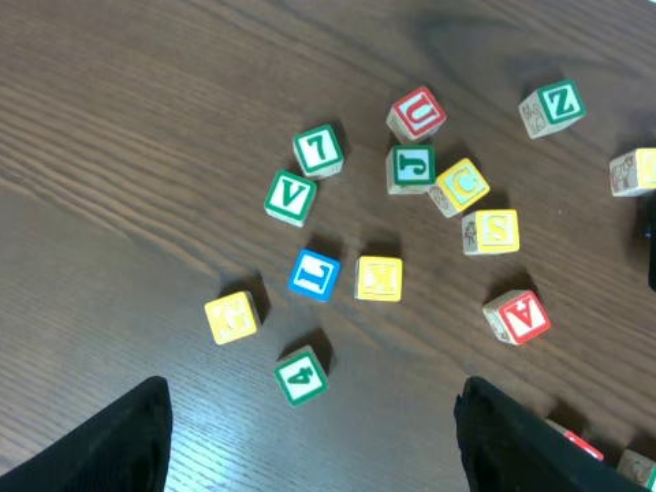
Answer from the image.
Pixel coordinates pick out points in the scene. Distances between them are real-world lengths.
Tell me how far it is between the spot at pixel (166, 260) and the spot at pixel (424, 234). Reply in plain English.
The spot at pixel (166, 260) and the spot at pixel (424, 234) are 0.202 m apart.
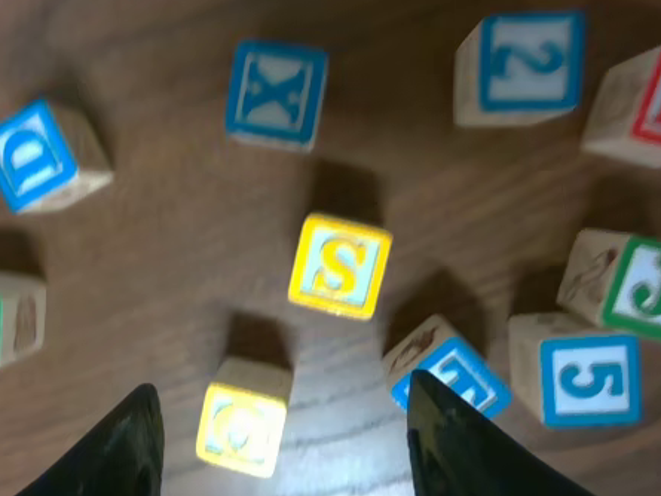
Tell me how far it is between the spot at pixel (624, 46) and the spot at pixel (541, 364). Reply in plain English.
The spot at pixel (624, 46) and the spot at pixel (541, 364) are 0.117 m apart.
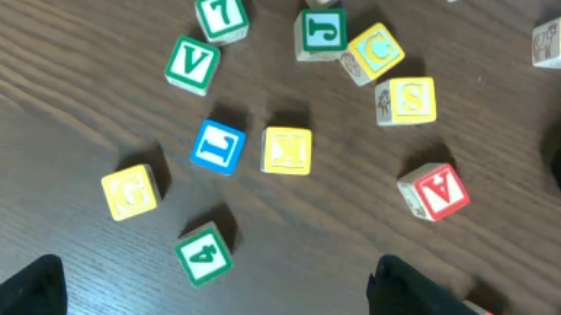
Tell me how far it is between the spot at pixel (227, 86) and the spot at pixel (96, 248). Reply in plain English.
The spot at pixel (227, 86) and the spot at pixel (96, 248) are 0.150 m apart.
